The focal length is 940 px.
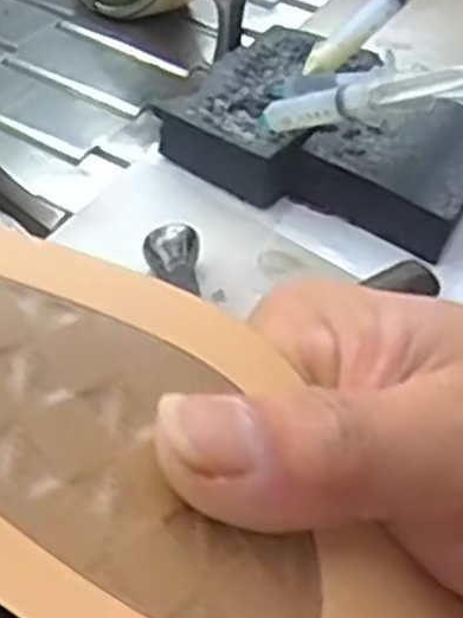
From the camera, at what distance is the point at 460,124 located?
517 mm

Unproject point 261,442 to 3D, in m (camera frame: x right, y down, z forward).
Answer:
(0.005, 0.022, 0.160)

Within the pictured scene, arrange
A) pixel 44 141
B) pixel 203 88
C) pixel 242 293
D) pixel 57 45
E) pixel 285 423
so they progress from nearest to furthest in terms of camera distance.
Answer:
1. pixel 285 423
2. pixel 242 293
3. pixel 203 88
4. pixel 44 141
5. pixel 57 45

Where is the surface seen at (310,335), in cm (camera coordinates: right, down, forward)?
(1.6, 0.5, 19.8)

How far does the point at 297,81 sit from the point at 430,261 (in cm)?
12.4

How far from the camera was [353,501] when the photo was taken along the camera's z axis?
16.6 cm

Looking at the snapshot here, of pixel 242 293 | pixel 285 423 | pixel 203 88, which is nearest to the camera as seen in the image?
pixel 285 423

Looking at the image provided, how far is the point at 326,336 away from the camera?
197 mm

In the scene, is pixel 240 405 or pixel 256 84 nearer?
pixel 240 405

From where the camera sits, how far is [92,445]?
6.27 inches

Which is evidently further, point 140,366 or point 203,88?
point 203,88

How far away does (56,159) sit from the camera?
2.034ft

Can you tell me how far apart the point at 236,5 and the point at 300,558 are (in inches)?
21.49

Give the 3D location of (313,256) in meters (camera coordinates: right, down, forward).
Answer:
(0.042, -0.027, 0.488)

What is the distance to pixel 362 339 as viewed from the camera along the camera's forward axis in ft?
0.639

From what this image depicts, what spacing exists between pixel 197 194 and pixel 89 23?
11.73 inches

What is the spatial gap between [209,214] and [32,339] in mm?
344

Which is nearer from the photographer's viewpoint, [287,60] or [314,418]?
[314,418]

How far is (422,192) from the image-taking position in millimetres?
477

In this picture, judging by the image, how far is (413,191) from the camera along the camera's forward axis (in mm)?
477

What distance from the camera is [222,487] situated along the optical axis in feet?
0.513

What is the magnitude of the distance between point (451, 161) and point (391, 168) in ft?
0.120
